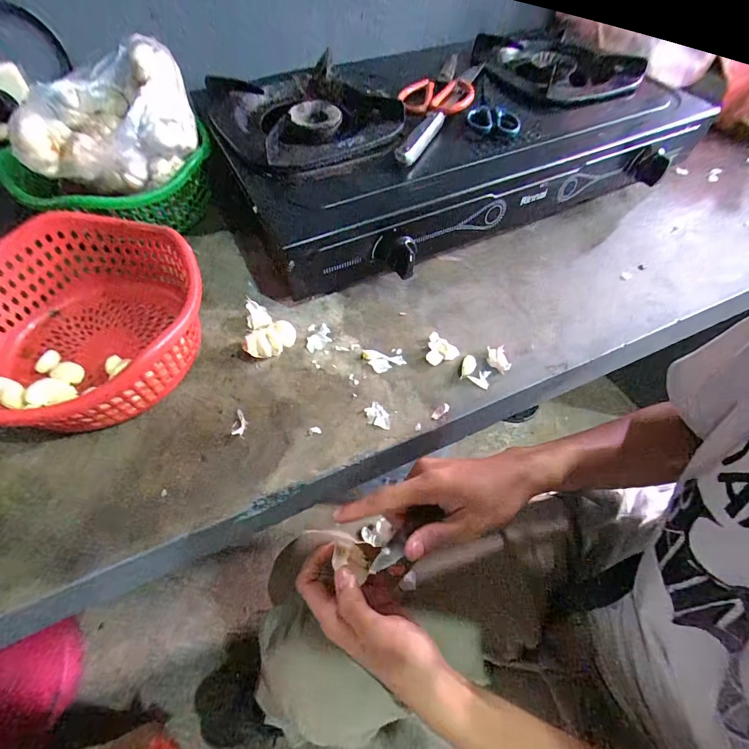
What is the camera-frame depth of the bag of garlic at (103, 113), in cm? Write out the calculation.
Opposite edges: (8, 123), (196, 123)
Real size across the view ≈ 20.7 cm
Apparent size = 196 − 8 = 188 px
Focal length ≈ 380 px
Distance = focal length × real size / apparent size = 380 × 20.7 / 188 = 41.8 cm
